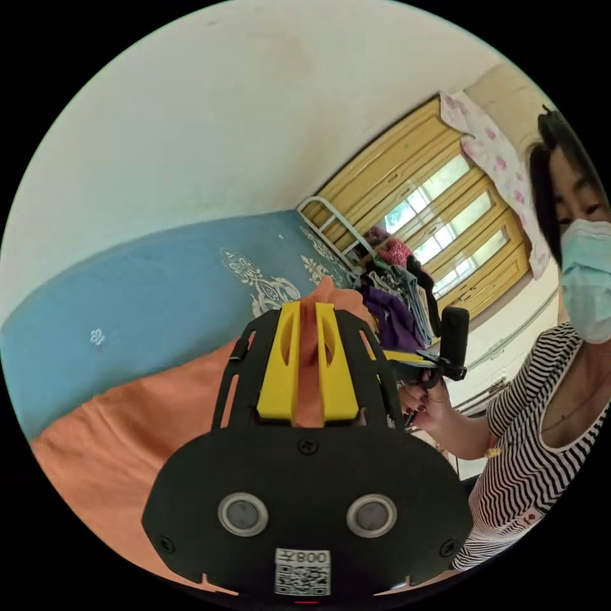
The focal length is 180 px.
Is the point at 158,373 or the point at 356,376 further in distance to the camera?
the point at 158,373

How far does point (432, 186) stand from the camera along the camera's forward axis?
1.050 m

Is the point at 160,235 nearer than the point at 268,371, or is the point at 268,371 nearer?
the point at 268,371

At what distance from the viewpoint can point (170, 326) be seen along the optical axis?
270mm

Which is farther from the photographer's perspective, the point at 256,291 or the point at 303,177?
the point at 303,177

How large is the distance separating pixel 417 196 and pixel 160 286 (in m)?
1.723

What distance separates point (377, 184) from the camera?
44.46 inches

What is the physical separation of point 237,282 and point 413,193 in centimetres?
153.5

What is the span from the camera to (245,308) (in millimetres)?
435

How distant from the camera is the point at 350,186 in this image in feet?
3.916

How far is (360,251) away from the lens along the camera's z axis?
1.404 meters

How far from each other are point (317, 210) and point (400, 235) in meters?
0.729

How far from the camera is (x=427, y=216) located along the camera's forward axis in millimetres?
1183

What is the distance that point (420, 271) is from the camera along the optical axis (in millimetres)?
749

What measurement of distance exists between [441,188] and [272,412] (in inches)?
71.94

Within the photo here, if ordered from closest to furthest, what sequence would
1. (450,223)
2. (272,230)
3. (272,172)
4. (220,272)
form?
(220,272), (272,172), (272,230), (450,223)

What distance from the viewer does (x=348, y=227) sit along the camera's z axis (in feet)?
4.309

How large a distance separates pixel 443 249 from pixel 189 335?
1.870 m

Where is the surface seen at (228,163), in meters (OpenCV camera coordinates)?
(-0.224, -0.414, 0.373)

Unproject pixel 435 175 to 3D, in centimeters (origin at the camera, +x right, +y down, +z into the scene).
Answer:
(105.1, -110.8, 98.2)

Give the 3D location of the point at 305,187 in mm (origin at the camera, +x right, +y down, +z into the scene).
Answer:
(-16, -814, 1025)

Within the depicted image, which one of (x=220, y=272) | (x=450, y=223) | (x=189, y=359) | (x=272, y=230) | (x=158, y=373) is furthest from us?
(x=450, y=223)

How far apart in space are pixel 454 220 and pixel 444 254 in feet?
1.083
